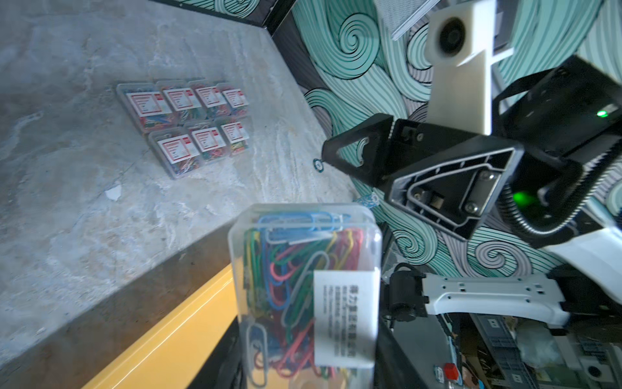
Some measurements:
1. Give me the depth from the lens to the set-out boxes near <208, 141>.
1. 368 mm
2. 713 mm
1. 368 mm
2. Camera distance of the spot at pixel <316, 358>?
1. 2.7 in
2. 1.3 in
1. 2.7 in
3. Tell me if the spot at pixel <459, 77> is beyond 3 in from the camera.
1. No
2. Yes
2. Yes
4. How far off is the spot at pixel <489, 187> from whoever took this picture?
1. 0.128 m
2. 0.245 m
1. 0.128 m
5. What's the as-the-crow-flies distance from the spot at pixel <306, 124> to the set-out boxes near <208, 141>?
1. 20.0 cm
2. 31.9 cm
2. 31.9 cm
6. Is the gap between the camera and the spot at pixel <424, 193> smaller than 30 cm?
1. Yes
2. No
1. Yes
